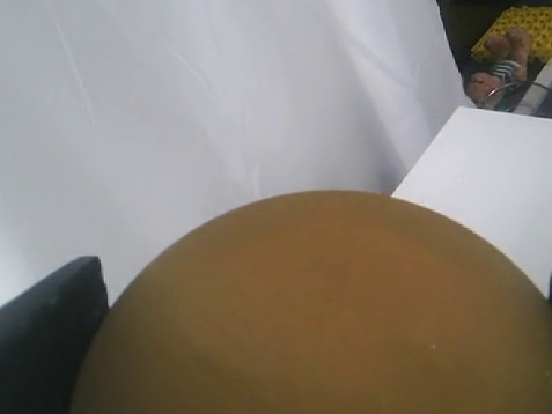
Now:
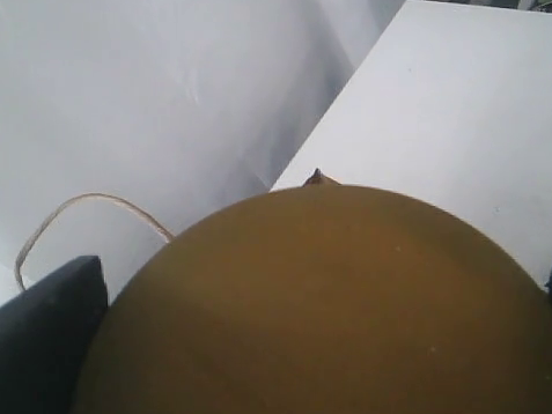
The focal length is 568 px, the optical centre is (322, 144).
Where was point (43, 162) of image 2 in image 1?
[111, 253]
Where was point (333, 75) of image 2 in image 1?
[386, 176]
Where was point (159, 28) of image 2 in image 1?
[227, 129]
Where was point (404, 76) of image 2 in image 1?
[457, 181]
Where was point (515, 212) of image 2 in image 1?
out of view
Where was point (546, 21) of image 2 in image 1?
out of view
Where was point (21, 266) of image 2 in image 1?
hidden
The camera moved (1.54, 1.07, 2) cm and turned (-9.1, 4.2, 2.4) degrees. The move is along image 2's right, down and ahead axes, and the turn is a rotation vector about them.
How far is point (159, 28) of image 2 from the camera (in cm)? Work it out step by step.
Match in image 1: (227, 129)
Lens distortion: small
Corrected for the turn = (227, 129) rotated by (9.1, -4.2, -2.4) degrees = (179, 42)
Parallax in x = 179 - 159 = 20 px
Pixels from centre = 179 - 322 = -143 px
Depth = (focal length * move right - pixels from centre * move ahead) / parallax = (568 * 1.54 - (-143) * 2) / 20 = (874.72 - (-286)) / 20 = 1160.72 / 20 = 58.0 cm
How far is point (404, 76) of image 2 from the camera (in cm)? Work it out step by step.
Match in image 1: (457, 181)
Lens distortion: small
Corrected for the turn = (457, 181) rotated by (9.1, -4.2, -2.4) degrees = (413, 86)
Parallax in y = 86 - 76 = 10 px
Pixels from centre = 86 - 144 = -58 px
Depth = (focal length * move down - pixels from centre * move ahead) / parallax = (568 * 1.07 - (-58) * 2) / 10 = (607.76 - (-116)) / 10 = 723.76 / 10 = 72.4 cm
